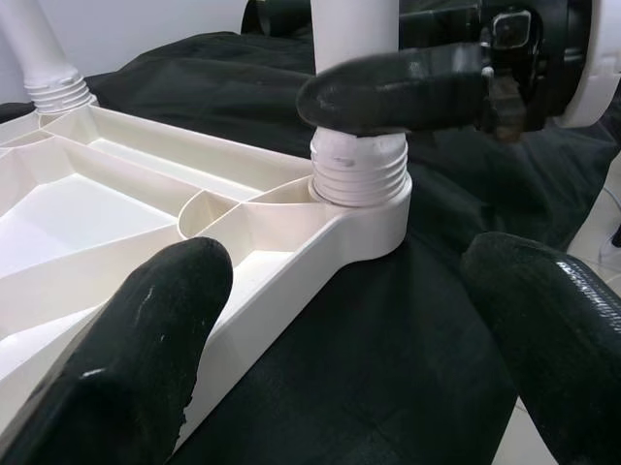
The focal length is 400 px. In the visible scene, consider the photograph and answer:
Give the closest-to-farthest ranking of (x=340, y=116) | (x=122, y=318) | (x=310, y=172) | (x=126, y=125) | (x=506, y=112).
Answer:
1. (x=122, y=318)
2. (x=506, y=112)
3. (x=340, y=116)
4. (x=310, y=172)
5. (x=126, y=125)

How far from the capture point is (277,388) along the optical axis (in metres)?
0.155

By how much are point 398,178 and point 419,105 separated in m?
0.058

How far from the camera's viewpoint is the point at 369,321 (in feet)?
0.579

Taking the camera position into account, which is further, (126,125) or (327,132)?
(126,125)

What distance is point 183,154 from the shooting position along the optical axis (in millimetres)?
286

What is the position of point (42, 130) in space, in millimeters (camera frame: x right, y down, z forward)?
(-211, -81, 299)

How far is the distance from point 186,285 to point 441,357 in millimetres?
118

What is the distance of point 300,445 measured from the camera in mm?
137

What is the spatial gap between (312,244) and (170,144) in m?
0.172

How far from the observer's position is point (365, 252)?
204 mm

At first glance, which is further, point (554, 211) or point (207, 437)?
point (554, 211)

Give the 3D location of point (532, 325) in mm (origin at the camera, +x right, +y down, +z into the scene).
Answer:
(40, 17, 72)

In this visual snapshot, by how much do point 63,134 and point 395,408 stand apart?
32.5 cm

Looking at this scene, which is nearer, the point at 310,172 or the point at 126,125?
the point at 310,172

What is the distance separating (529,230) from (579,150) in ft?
0.302

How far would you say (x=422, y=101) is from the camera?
0.440 feet

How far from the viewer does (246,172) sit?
0.256 m

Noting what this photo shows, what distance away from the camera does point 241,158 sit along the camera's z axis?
251 mm

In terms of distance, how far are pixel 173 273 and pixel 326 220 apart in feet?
0.420

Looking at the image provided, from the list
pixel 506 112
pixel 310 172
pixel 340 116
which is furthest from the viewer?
pixel 310 172

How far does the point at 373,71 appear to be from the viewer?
13.7 cm

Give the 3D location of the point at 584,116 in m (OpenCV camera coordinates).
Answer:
(0.100, -0.044, 0.144)
